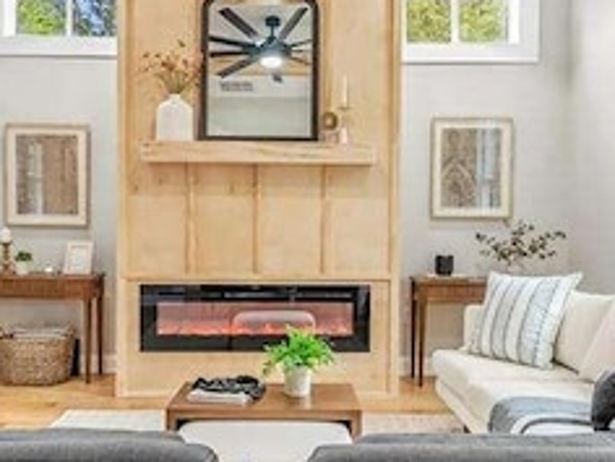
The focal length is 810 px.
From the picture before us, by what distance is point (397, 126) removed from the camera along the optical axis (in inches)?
209

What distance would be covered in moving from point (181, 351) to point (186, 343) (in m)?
0.06

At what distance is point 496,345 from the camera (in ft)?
14.1

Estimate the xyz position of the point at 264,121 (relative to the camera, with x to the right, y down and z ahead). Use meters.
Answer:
(-0.29, -0.71, 5.31)

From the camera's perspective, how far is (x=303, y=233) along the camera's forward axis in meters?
5.27

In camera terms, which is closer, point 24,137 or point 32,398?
point 32,398

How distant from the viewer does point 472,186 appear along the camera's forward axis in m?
6.24

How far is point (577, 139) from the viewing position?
6110 millimetres

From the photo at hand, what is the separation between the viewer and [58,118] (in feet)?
20.1

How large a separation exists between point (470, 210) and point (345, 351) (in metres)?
1.67

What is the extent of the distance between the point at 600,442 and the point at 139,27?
447cm

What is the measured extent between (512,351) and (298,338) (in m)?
1.39

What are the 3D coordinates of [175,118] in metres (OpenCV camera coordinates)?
(-0.82, -0.69, 5.04)

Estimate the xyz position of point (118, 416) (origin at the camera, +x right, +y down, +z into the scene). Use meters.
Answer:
(-1.10, 1.08, 4.66)

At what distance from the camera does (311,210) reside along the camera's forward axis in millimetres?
5278

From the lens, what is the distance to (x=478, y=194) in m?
6.25

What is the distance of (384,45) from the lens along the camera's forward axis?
211 inches

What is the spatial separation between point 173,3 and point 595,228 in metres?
3.27

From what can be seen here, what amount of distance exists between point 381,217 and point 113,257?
2166 mm

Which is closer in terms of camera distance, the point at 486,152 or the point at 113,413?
the point at 113,413
